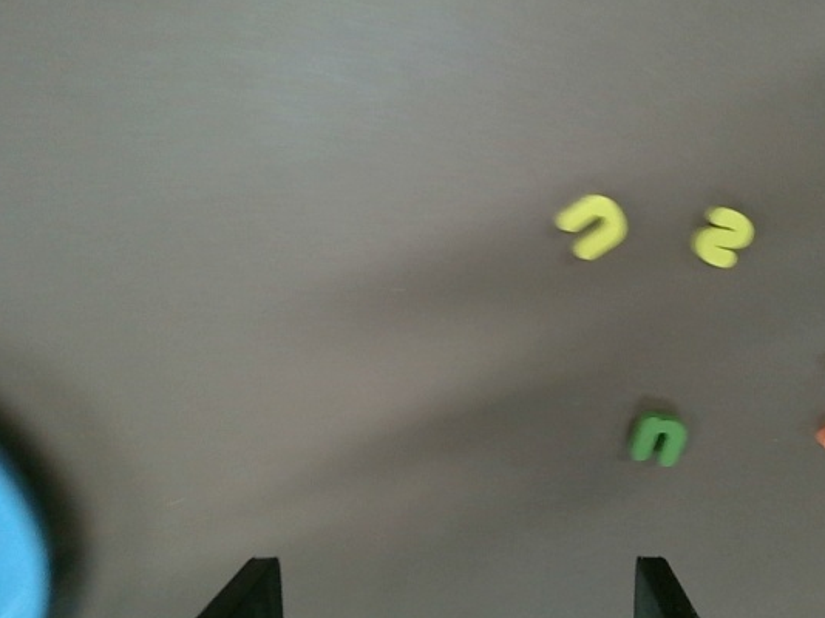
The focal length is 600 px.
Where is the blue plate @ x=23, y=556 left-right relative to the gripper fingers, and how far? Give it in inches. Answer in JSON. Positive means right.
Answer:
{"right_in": -7.9}
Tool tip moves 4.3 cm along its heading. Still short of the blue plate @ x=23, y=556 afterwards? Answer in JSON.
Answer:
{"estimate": true}
